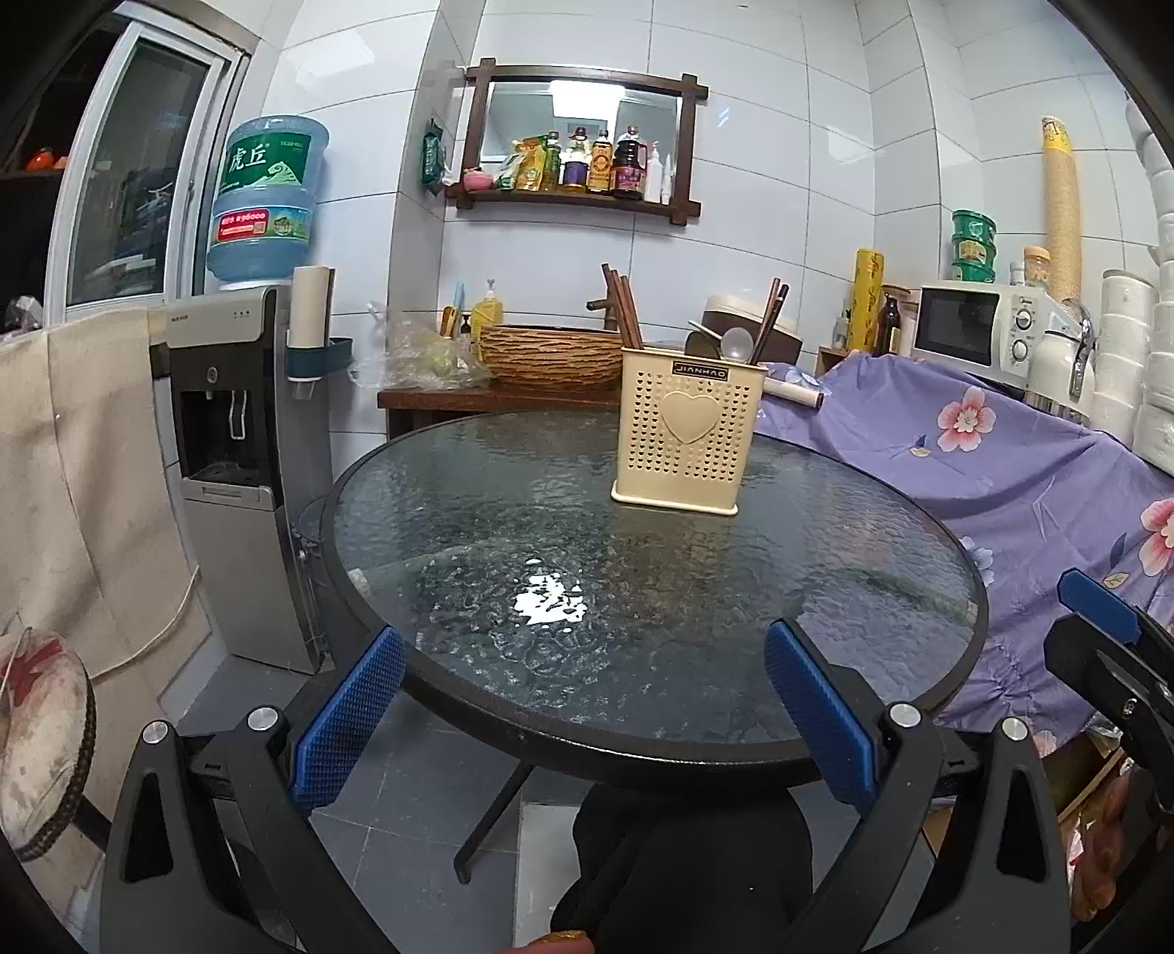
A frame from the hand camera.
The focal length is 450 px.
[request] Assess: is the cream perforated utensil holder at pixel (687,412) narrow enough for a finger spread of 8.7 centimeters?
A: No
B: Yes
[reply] A
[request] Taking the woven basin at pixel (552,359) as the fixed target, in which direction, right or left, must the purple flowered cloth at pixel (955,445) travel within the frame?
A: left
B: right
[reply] A
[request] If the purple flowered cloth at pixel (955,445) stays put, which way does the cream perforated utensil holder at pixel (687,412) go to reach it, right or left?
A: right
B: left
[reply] A
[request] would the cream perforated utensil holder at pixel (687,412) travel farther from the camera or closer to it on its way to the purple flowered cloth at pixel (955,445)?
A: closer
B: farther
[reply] B
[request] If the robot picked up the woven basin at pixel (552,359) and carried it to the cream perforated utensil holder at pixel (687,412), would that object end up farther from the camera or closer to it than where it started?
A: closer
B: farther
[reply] A
